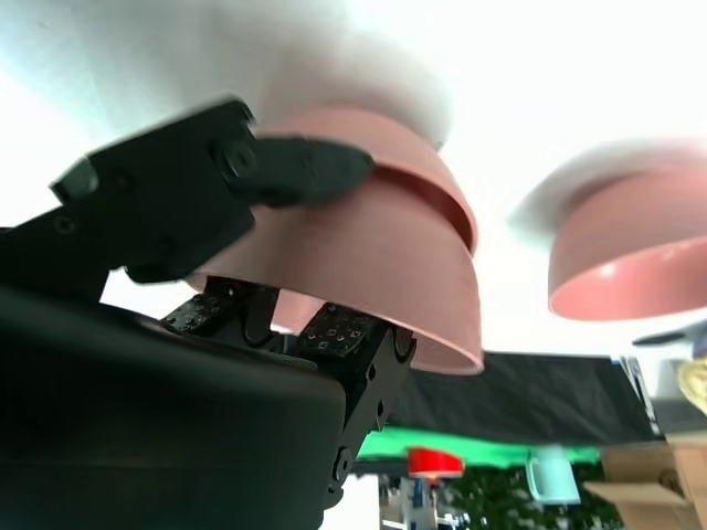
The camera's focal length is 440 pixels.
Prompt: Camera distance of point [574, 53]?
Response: 17 centimeters

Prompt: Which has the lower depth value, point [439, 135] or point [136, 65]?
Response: point [136, 65]

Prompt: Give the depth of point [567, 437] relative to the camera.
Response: 78 centimeters

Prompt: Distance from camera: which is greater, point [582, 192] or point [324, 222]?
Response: point [582, 192]

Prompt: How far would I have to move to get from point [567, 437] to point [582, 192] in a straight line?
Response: 67 centimeters

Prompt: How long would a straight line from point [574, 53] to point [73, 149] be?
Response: 23 centimeters

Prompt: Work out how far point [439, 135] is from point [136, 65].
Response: 14 centimeters

